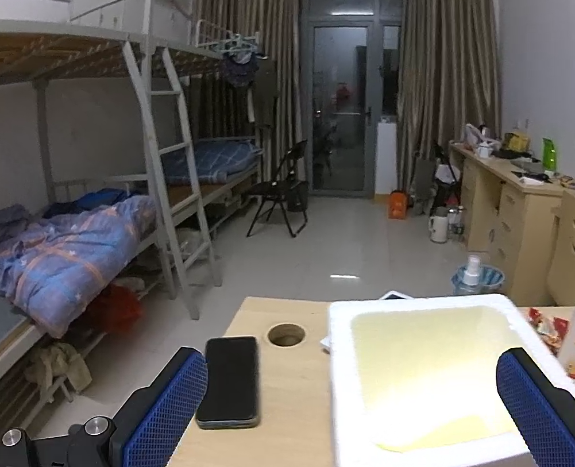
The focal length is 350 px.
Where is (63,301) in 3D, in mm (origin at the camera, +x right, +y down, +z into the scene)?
(-776, 214, 1016)

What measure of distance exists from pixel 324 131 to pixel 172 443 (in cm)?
388.2

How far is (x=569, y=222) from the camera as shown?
37.10 inches

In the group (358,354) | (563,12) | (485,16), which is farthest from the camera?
(485,16)

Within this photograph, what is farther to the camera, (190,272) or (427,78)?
(427,78)

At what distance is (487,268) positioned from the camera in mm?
1662

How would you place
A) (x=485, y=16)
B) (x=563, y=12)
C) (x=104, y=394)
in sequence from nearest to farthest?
1. (x=104, y=394)
2. (x=563, y=12)
3. (x=485, y=16)

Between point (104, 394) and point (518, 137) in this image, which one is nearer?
point (104, 394)

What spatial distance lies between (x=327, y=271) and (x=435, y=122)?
2.08m

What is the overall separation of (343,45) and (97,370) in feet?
11.85

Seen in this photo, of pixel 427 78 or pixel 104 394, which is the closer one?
pixel 104 394

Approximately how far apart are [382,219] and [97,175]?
256.1 centimetres

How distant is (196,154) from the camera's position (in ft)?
10.79

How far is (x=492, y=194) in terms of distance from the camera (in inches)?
86.77

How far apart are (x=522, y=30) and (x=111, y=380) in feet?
12.69

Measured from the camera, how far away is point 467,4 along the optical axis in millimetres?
2748

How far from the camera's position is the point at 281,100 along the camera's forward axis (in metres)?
3.52

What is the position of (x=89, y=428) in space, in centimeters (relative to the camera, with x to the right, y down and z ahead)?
(-5.1, 4.6, 6.8)

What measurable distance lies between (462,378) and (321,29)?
388.4 cm

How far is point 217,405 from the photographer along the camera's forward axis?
38.4 centimetres

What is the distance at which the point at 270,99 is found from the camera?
3.39 metres

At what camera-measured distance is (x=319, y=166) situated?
390.5 cm

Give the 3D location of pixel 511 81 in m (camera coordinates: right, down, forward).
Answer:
(2.045, -1.490, 2.636)
